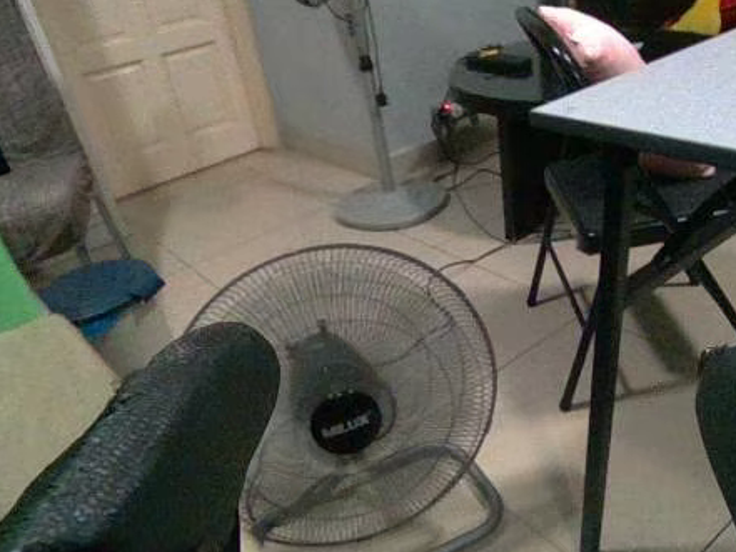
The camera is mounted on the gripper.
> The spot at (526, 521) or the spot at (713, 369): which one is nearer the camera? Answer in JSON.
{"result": "spot at (713, 369)"}
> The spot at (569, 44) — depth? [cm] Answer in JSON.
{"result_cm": 95.0}
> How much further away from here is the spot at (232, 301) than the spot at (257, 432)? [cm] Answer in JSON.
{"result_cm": 73.3}
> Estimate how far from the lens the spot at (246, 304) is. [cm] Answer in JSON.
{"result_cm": 83.5}
